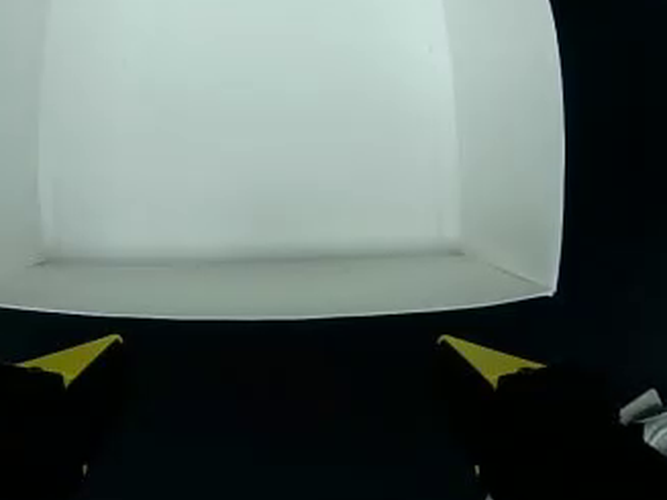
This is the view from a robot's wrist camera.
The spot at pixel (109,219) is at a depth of 32.5 cm.
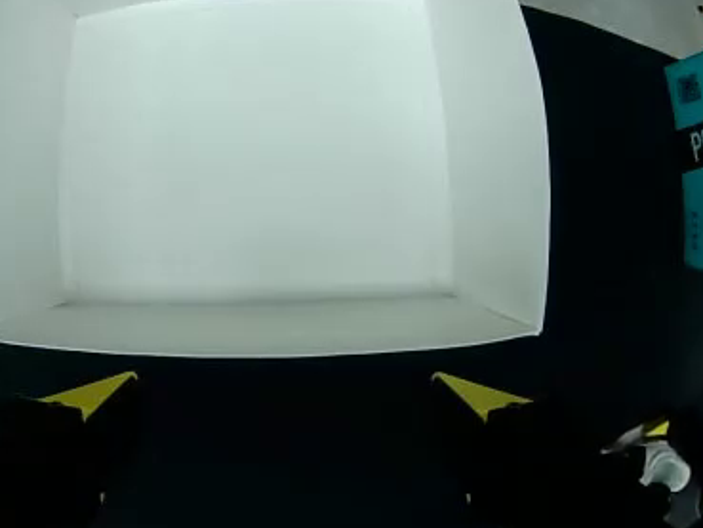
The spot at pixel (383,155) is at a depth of 34.8 cm.
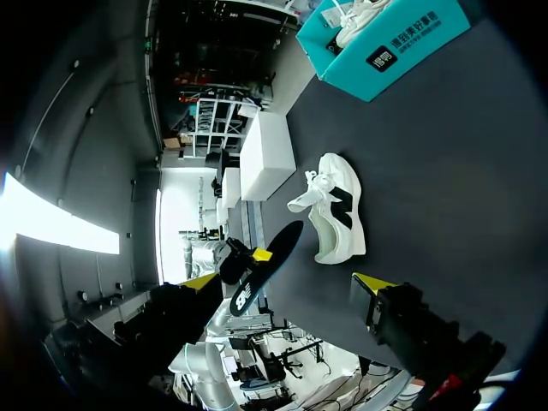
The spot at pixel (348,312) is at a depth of 44.2 cm.
